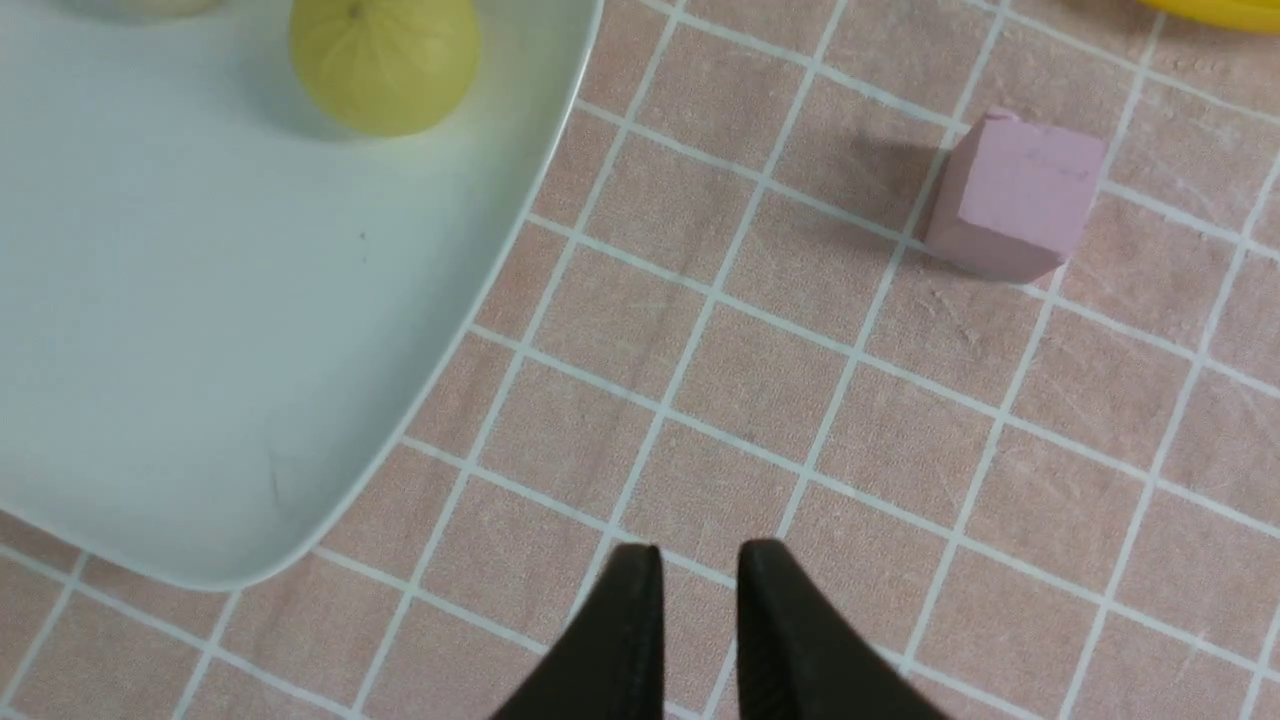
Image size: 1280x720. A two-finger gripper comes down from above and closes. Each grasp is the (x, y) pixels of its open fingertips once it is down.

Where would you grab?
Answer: [[903, 181], [1090, 239]]

